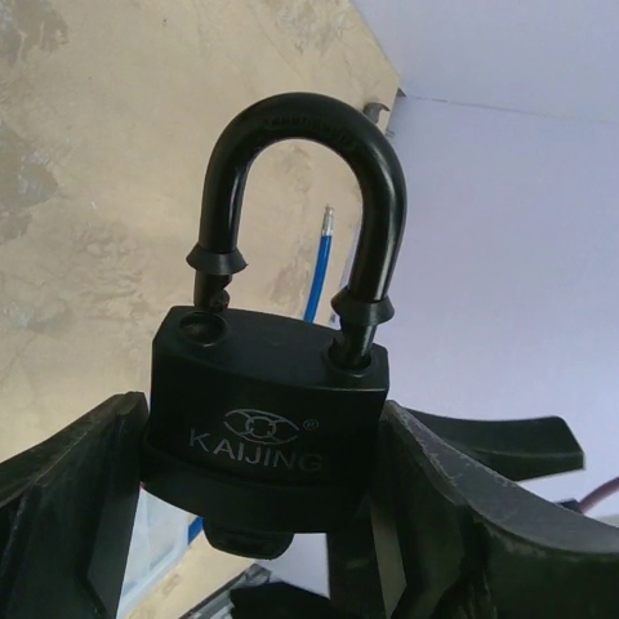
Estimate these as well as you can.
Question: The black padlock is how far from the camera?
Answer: roughly 11.4 centimeters

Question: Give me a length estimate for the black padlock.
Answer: roughly 10.2 centimeters

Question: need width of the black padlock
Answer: roughly 4.6 centimeters

